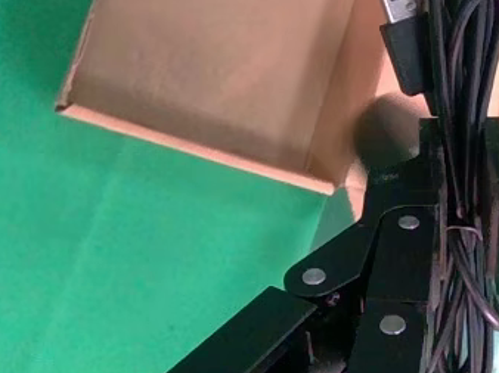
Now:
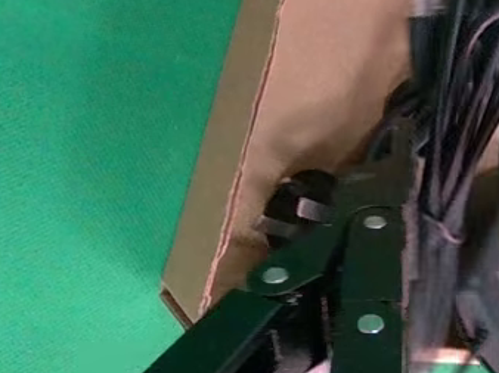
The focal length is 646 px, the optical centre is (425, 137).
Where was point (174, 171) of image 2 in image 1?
[75, 28]
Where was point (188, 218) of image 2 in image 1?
[80, 53]
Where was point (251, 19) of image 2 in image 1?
out of view
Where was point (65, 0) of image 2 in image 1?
out of view
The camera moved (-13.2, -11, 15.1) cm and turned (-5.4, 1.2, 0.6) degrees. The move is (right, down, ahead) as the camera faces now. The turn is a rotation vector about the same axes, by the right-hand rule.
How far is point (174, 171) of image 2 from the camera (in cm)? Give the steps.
In image 1: (75, 28)
Lens distortion: small
With the camera's turn undone = (75, 28) rotated by (5.4, -1.2, -0.6) degrees = (48, -34)
Disparity in y = -34 - 171 = -205 px
Pixels from centre = -34 - 137 = -171 px
Depth = (focal length * move down - pixels from centre * move ahead) / disparity = (646 * (-11) - (-171) * 15.1) / (-205) = (-7106 - (-2582.1)) / (-205) = -4523.9 / (-205) = 22.1 cm
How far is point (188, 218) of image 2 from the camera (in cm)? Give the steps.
In image 1: (80, 53)
Lens distortion: small
With the camera's turn undone = (80, 53) rotated by (5.4, -1.2, -0.6) degrees = (55, -7)
Disparity in y = -7 - 218 = -225 px
Pixels from centre = -7 - 137 = -144 px
Depth = (focal length * move down - pixels from centre * move ahead) / disparity = (646 * (-11) - (-144) * 15.1) / (-225) = (-7106 - (-2174.4)) / (-225) = -4931.6 / (-225) = 21.9 cm
